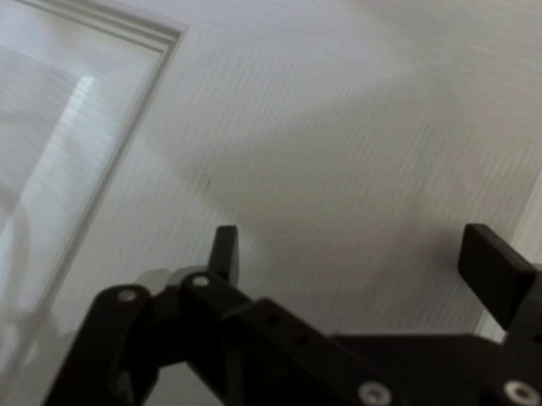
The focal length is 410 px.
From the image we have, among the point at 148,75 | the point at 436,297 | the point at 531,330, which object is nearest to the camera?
the point at 531,330

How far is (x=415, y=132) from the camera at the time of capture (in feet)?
0.585

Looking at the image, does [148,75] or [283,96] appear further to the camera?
[148,75]

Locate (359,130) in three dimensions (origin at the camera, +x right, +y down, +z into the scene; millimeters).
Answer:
(39, -32, 183)

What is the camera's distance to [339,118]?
0.611 feet

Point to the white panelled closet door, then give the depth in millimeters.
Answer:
(300, 112), 191 millimeters

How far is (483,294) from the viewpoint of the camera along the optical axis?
0.470 ft

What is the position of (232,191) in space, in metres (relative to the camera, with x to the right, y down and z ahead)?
(-0.018, -0.005, 0.190)

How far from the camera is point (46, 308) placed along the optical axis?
19.6cm

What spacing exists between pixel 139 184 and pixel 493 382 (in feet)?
0.558

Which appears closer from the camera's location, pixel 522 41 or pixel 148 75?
pixel 522 41

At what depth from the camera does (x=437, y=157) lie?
17.4 centimetres

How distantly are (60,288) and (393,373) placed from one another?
169 millimetres

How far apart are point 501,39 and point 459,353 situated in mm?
151

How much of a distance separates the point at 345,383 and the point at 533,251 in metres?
0.128

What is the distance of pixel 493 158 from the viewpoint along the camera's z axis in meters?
0.170

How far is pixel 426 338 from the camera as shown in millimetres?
95

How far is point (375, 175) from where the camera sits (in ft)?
0.583
